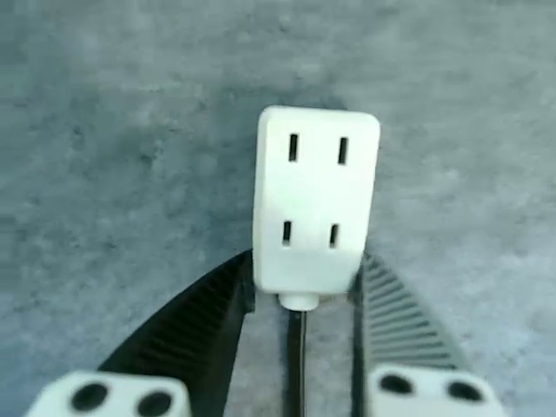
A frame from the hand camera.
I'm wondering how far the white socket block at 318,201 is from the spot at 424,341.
Approximately 4.2 centimetres
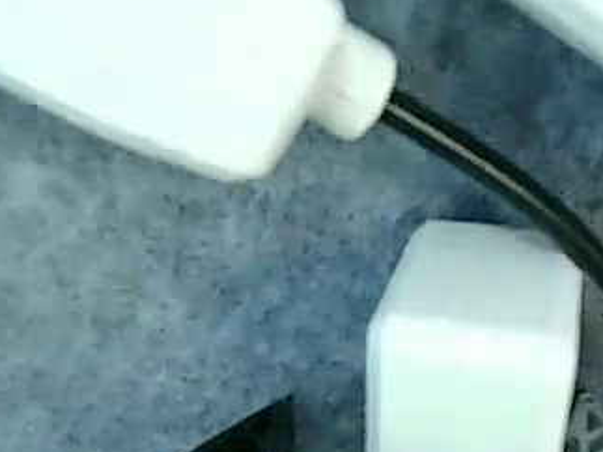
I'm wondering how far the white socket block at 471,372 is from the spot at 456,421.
Approximately 0.7 centimetres
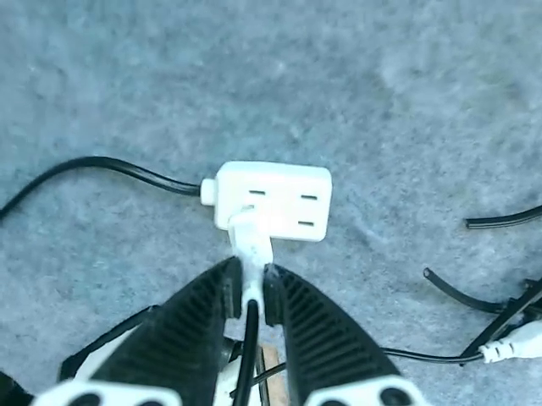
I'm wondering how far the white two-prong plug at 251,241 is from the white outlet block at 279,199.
Approximately 2.6 centimetres
